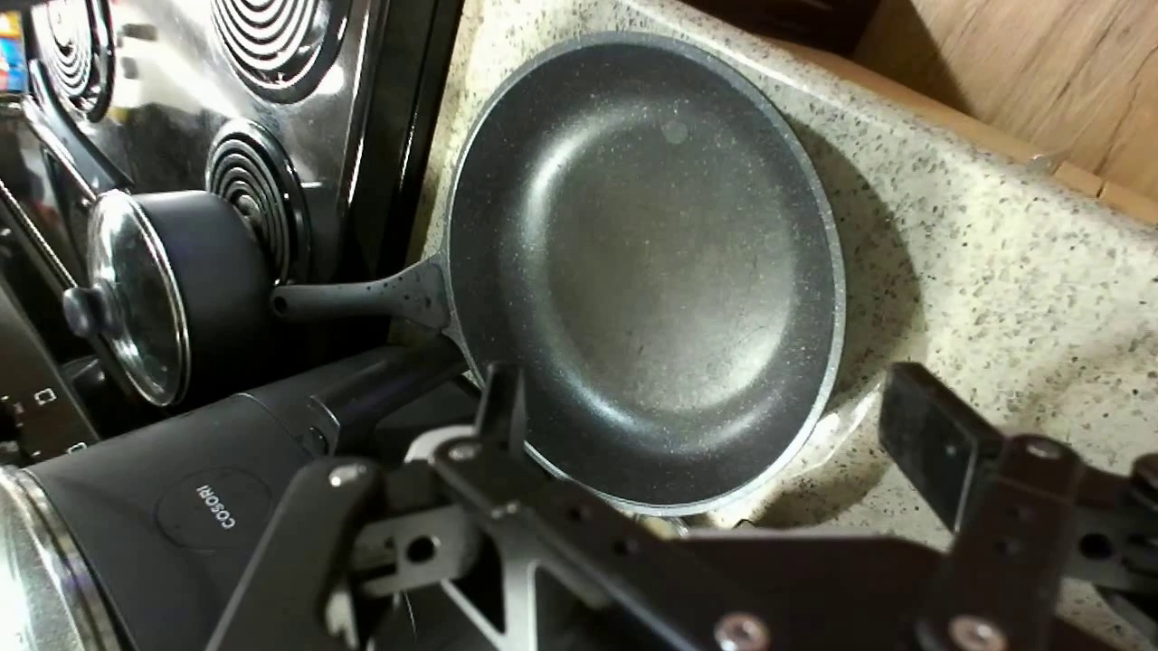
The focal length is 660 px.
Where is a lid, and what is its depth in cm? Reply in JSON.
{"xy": [130, 272], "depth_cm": 56.1}
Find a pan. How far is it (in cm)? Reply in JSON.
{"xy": [633, 272], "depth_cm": 42.7}
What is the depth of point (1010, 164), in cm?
29.7
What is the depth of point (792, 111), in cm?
34.8
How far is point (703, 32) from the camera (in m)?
0.38
